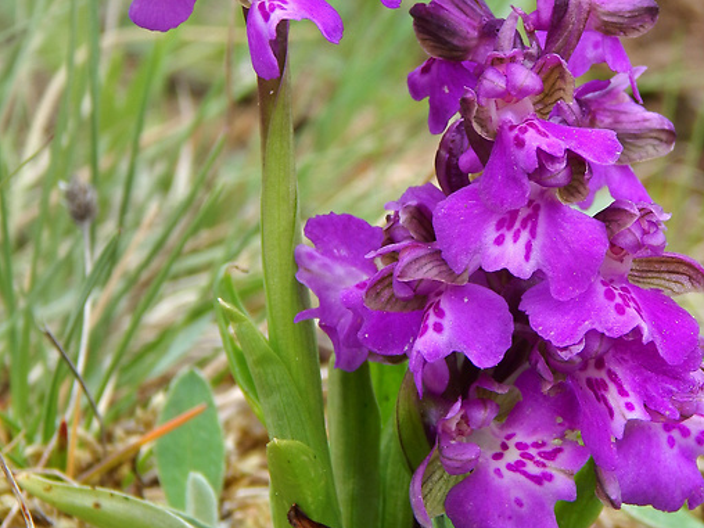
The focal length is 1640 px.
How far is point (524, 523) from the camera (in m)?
0.167
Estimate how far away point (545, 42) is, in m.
0.174
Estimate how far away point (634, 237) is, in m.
0.169
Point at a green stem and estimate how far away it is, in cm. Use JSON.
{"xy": [284, 275], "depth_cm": 17.7}
